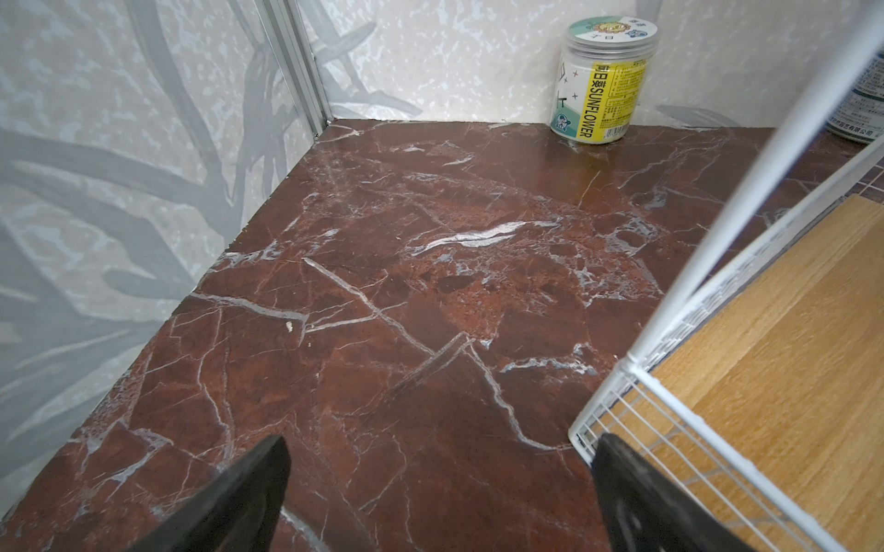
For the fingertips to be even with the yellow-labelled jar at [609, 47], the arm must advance 26.2 centimeters.
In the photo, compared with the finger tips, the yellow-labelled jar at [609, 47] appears higher.
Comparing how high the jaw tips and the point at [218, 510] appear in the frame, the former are higher.
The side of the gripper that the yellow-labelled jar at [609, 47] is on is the right.
